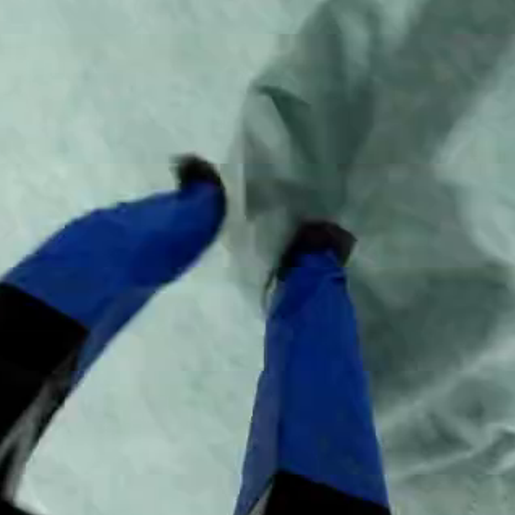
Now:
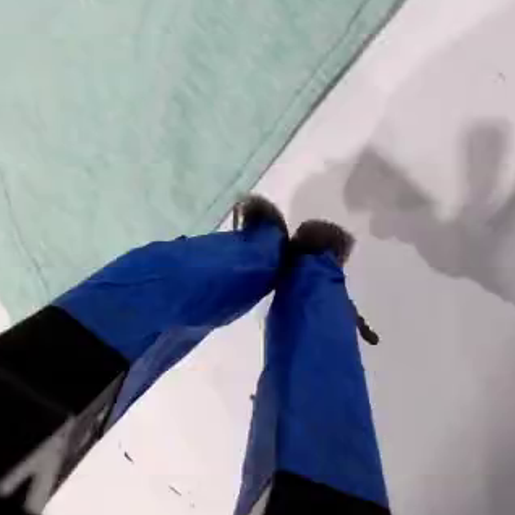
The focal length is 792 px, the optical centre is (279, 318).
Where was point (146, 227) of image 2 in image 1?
[186, 496]
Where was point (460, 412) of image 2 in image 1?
out of view
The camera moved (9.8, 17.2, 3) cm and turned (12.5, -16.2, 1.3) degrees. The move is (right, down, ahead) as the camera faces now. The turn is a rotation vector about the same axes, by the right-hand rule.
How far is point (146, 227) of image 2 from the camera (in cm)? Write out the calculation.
Match in image 1: (186, 496)
Lens distortion: small
Without the rotation = (186, 496) rotated by (-12.5, 16.2, -1.3) degrees = (421, 693)
Disparity in y = 693 − 227 = 466 px
Pixels from centre = 693 − 318 = 375 px
Depth = (focal length × move down − pixels from centre × move ahead) / disparity = (792 × 17.2 − 375 × 3) / 466 = (13622.4 − 1125) / 466 = 12497.4 / 466 = 26.8 cm
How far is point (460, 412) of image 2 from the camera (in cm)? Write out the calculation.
Match in image 1: out of view, so can't triangulate
Depth ≈ 20.8 cm
